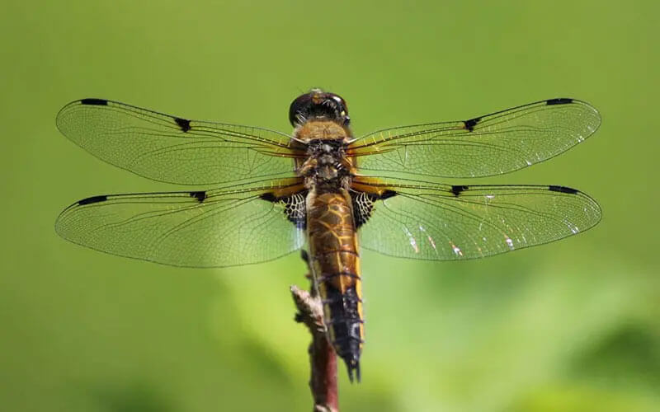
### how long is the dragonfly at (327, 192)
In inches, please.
Approx. 2.8 inches.

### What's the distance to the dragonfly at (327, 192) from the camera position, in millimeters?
Approx. 141 millimeters.

